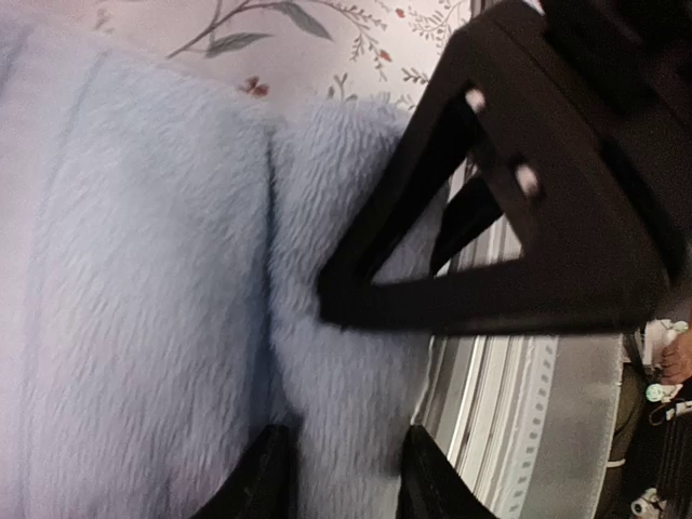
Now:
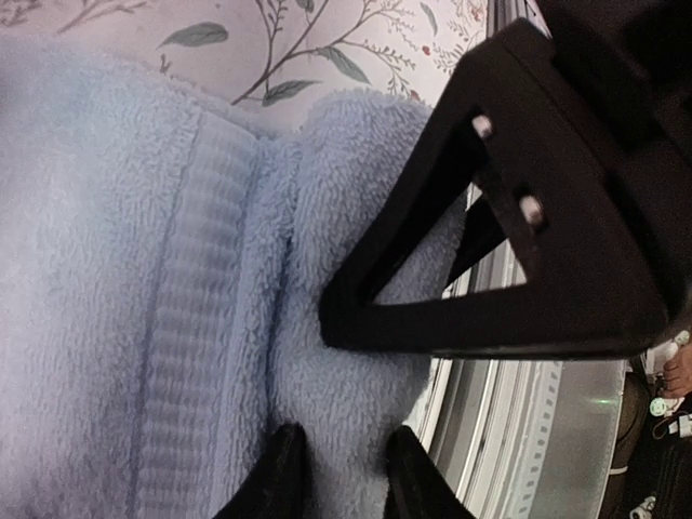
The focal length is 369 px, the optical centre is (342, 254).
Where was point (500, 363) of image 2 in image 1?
[485, 349]
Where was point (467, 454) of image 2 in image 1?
[449, 449]
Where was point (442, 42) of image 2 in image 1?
[419, 7]
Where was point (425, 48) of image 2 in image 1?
[399, 10]
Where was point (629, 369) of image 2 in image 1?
[627, 359]
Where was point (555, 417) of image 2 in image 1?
[549, 408]
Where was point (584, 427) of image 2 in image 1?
[580, 419]
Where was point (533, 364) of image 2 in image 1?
[524, 350]
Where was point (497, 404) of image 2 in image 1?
[483, 394]
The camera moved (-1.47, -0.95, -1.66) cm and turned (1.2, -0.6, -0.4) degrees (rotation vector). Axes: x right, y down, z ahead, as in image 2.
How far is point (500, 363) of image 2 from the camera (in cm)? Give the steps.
In image 1: (485, 349)
Lens distortion: too large to triangulate
Depth by eye ≈ 19.9 cm
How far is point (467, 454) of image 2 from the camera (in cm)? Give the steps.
In image 1: (449, 449)
Lens distortion: too large to triangulate
Depth by eye ≈ 17.3 cm
